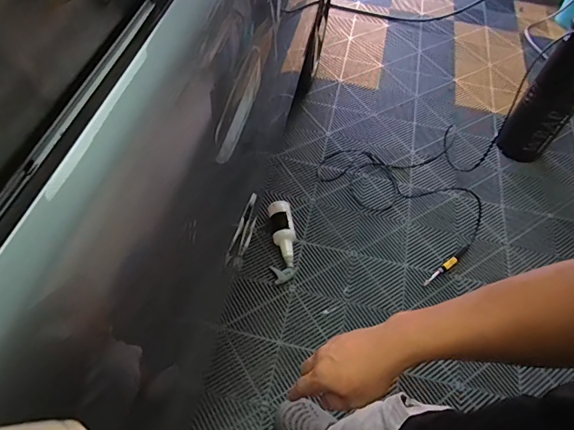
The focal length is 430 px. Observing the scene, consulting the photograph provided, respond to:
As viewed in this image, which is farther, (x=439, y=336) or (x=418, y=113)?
(x=418, y=113)

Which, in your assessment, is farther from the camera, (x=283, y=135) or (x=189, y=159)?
(x=283, y=135)

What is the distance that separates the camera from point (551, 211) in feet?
5.57

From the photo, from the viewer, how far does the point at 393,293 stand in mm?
1479

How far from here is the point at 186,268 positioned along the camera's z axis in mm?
1426

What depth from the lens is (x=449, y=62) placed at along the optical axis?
217.5cm

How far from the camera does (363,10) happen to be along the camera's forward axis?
240.5cm

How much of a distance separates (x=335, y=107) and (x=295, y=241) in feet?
2.42

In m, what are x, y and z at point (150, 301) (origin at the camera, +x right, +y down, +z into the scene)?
(-0.422, 0.267, 1.326)

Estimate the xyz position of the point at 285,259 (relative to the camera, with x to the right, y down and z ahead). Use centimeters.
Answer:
(-0.5, 15.5, 149.2)

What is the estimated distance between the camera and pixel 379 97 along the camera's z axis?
2002 mm

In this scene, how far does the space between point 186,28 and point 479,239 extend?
1.25m

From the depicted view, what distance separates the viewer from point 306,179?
5.504 ft

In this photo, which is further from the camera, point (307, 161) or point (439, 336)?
point (307, 161)

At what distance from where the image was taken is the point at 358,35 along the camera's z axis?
7.467 feet

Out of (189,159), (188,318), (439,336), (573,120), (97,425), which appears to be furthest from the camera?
(573,120)

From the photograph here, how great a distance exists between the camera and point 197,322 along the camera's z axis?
1.34 meters

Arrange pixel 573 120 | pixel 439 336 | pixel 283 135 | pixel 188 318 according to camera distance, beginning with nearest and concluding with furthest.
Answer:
pixel 439 336, pixel 188 318, pixel 283 135, pixel 573 120

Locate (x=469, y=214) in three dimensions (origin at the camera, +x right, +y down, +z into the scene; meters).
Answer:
(0.690, -0.003, 1.616)

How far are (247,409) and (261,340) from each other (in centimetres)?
20.4

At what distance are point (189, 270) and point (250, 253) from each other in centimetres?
21.5

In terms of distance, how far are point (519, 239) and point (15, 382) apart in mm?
1663

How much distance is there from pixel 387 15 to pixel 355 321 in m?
1.76
